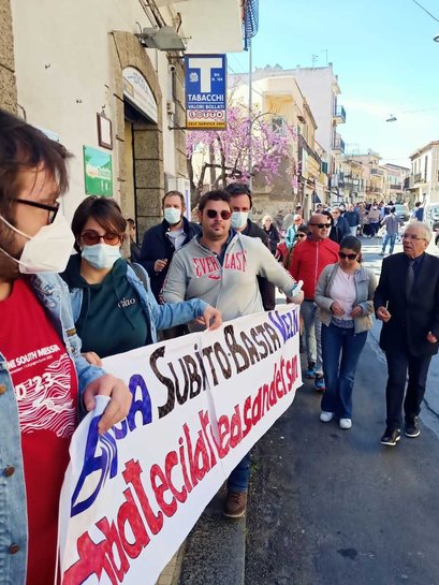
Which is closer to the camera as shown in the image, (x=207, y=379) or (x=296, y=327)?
(x=207, y=379)

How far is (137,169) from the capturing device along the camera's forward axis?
7.69 meters

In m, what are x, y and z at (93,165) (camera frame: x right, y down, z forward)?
(-1.27, -1.28, 4.82)

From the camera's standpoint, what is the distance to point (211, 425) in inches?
102

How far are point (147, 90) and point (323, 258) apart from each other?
3.68m

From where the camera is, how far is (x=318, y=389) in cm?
525

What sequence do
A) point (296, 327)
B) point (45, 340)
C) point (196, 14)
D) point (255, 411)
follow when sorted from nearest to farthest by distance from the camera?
point (45, 340), point (255, 411), point (296, 327), point (196, 14)

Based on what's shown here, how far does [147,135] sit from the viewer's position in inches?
296

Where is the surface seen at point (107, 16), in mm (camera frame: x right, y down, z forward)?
(-1215, -3006, 5171)

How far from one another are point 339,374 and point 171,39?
479cm

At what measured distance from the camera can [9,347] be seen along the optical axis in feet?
3.85

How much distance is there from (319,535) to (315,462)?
0.88 meters

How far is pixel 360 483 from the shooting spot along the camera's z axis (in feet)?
11.6

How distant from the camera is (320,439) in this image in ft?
13.8

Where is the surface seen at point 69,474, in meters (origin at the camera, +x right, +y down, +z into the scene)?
(-0.42, 0.51, 1.33)

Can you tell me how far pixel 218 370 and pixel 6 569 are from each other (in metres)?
1.65

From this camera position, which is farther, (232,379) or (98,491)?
(232,379)

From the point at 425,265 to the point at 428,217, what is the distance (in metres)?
27.3

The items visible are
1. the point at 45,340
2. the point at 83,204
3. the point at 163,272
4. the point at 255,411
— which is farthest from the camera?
the point at 163,272

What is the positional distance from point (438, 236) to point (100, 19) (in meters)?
19.2

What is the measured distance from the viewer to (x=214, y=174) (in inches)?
937

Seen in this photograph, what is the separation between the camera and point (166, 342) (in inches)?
91.6

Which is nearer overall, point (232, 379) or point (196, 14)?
point (232, 379)
